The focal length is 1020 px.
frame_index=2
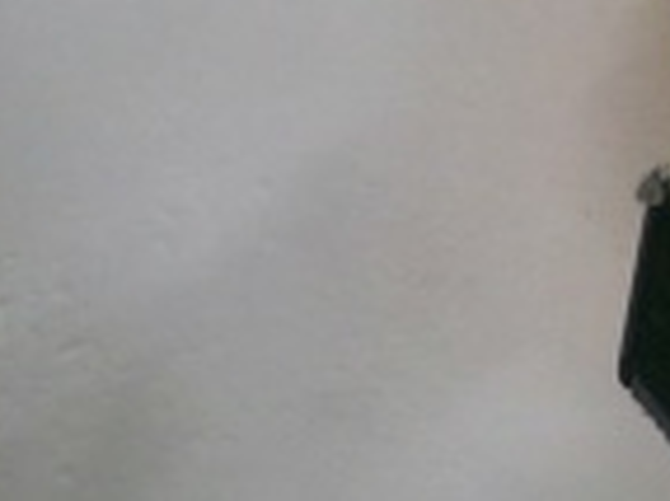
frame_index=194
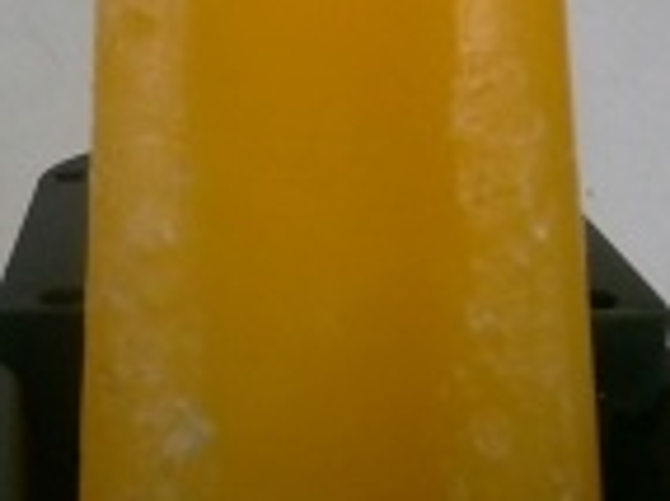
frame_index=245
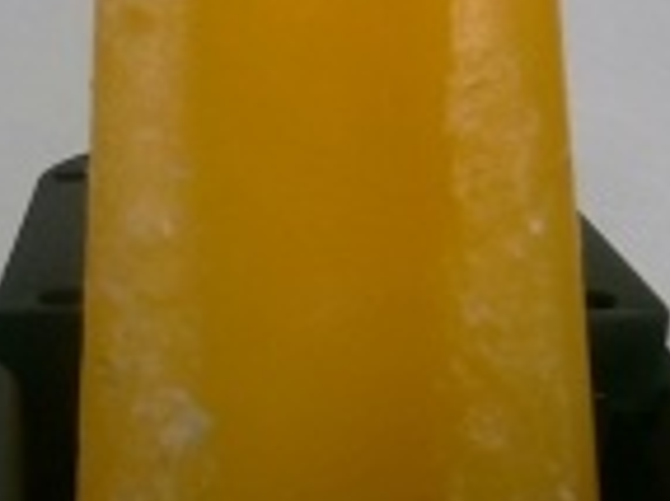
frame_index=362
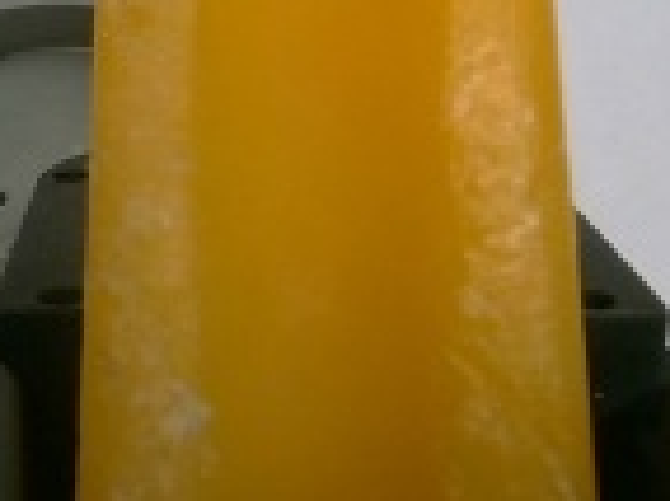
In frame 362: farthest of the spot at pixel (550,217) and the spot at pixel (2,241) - The spot at pixel (2,241)
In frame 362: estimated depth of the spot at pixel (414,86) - 3.0 in
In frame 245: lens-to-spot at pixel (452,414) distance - 2.8 in
